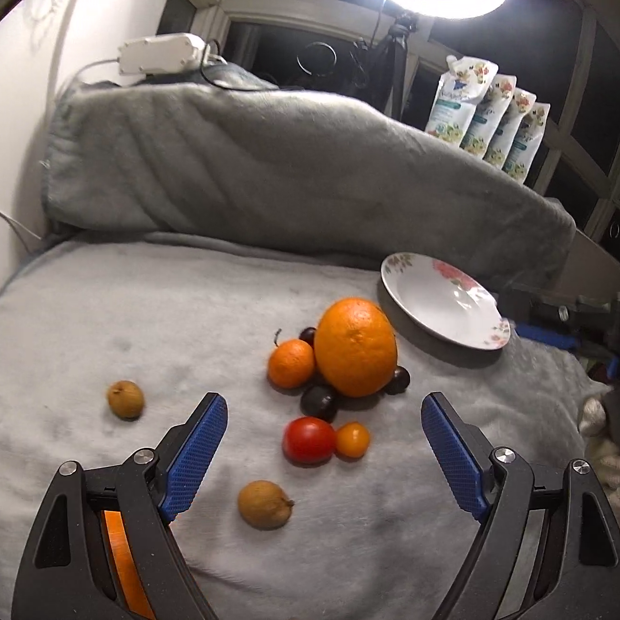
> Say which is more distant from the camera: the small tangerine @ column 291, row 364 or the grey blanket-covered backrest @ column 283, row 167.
the grey blanket-covered backrest
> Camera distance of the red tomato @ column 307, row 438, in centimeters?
16.1 centimeters
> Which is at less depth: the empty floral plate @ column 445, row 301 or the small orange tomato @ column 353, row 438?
the small orange tomato
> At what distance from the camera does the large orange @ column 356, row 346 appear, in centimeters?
18.6 centimeters
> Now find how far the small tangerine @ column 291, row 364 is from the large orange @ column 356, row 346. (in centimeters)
4.7 centimeters
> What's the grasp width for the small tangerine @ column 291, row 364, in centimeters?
3.4 centimeters
